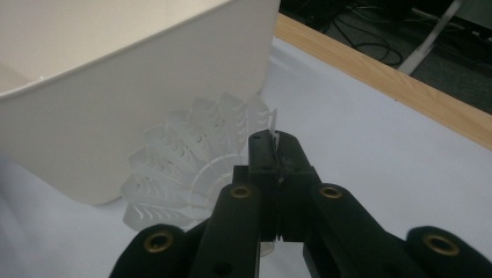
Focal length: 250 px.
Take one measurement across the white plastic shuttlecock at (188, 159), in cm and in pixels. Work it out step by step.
Real size ≈ 9.7 cm
Endpoints: (138, 229), (234, 96)
Apparent size = √((234 − 138)² + (229 − 96)²) = 164 px
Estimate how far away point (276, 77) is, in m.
0.347
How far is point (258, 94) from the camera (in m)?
0.325
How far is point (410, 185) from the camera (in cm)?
26.2
